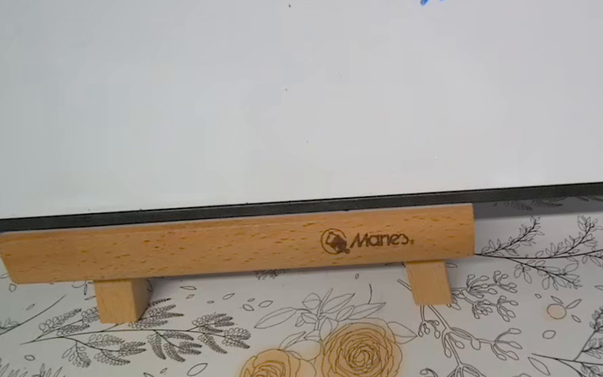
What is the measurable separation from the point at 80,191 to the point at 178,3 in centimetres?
8.6

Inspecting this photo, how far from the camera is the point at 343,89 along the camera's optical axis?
194 millimetres

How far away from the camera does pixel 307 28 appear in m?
0.193

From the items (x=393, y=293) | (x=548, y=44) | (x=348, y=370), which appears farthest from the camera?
(x=393, y=293)

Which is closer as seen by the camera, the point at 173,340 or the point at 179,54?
the point at 179,54

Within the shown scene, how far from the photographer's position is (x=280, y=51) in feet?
0.645

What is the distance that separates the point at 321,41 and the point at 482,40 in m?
0.063

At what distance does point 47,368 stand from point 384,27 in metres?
0.209

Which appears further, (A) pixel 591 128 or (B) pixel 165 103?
(B) pixel 165 103

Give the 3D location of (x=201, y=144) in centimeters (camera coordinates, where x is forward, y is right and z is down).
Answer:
(21.2, -3.8, -1.5)

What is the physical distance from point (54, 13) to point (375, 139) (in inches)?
4.95

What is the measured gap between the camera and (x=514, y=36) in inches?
6.90

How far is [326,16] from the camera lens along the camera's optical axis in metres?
0.190

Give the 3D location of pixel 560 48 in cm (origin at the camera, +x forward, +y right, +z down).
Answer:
(17.2, 10.2, -5.2)

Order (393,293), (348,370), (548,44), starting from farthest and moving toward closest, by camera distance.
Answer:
(393,293), (348,370), (548,44)

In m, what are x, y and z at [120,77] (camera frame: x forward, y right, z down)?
(0.212, -0.066, -0.038)

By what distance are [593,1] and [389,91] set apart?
8.4 cm

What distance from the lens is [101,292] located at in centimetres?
24.4

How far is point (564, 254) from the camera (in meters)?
0.212

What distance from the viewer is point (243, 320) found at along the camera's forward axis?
23.2cm

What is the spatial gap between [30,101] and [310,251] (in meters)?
0.124

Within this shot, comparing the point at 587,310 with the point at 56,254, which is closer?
the point at 587,310

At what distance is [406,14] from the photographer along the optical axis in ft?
0.600
